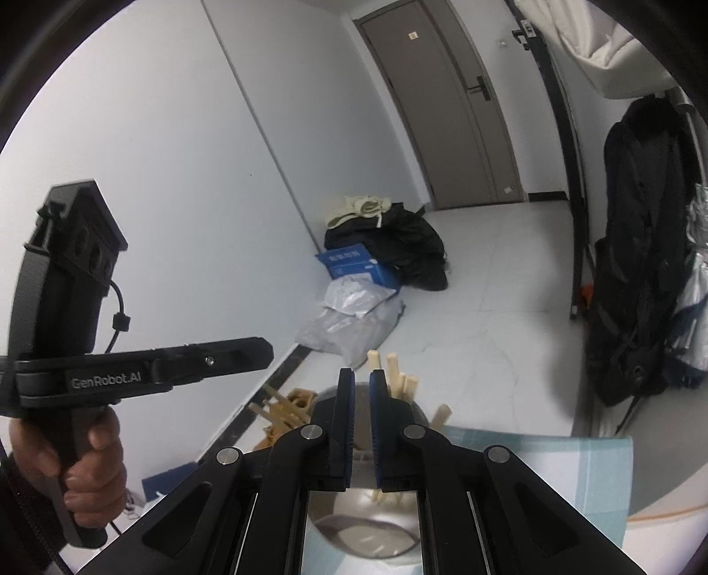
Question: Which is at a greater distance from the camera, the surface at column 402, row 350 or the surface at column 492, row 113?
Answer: surface at column 492, row 113

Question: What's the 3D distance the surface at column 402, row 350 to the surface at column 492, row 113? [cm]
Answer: 187.1

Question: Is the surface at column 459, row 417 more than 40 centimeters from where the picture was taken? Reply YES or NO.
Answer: YES

